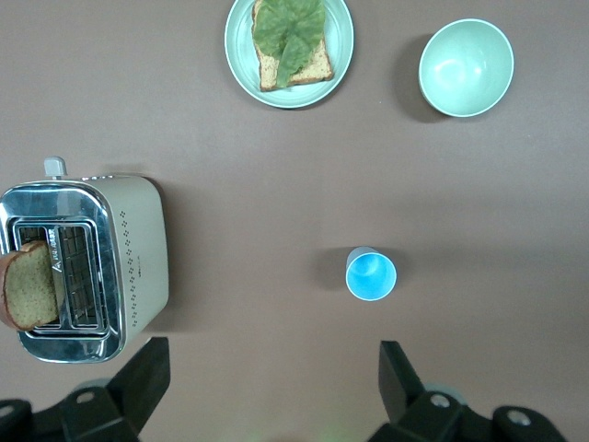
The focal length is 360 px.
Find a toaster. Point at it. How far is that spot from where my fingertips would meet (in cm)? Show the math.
Where the fingertips would meet: pixel (275, 359), depth ≈ 16.4 cm
Toaster: pixel (101, 226), depth ≈ 45.4 cm
Forward = object depth - fingertip depth = 45.4 - 16.4 = 29.0 cm
Right of the fingertips ≈ -24.0 cm
Down from the fingertips ≈ -6.1 cm
Distance = sqrt(forward^2 + right^2 + down^2) = sqrt(29.0^2 + (-24.0)^2 + (-6.1)^2) = 38.1 cm
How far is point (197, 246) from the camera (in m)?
0.635
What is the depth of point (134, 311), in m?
0.511
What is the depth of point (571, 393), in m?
0.657
